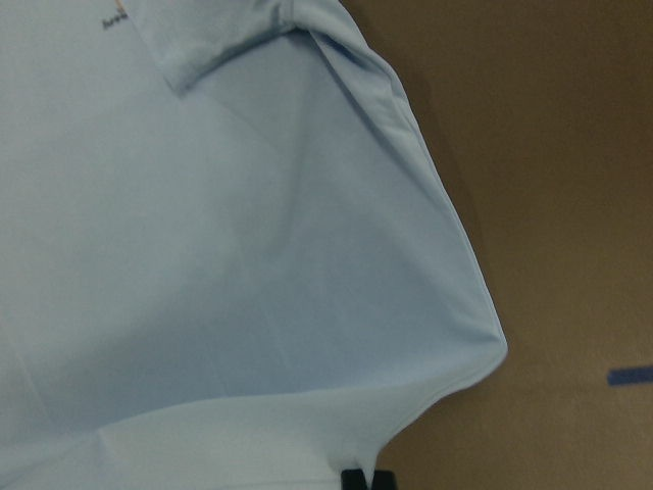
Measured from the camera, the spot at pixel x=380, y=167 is 277 mm away.
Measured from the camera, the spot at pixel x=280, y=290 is 310 mm away.
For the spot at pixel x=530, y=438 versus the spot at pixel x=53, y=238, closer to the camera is the spot at pixel x=530, y=438.
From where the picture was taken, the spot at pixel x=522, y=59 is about 247 mm away.
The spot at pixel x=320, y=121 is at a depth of 282 mm.
